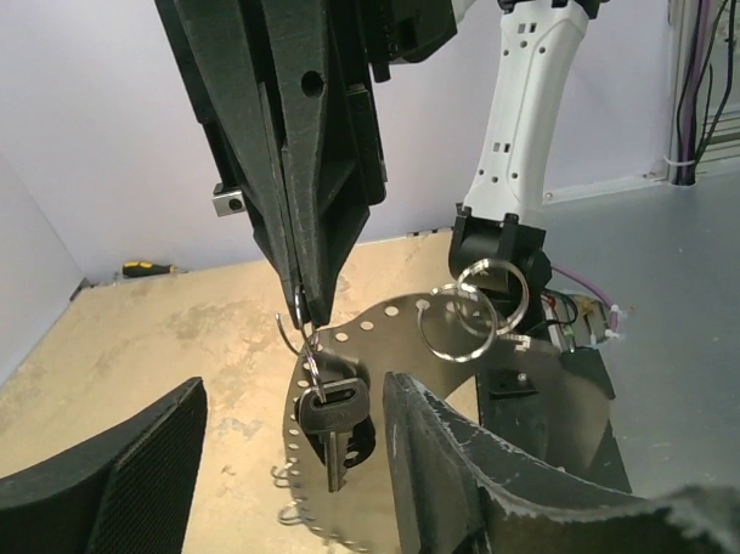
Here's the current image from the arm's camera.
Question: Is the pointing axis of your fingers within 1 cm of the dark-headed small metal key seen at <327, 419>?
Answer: nope

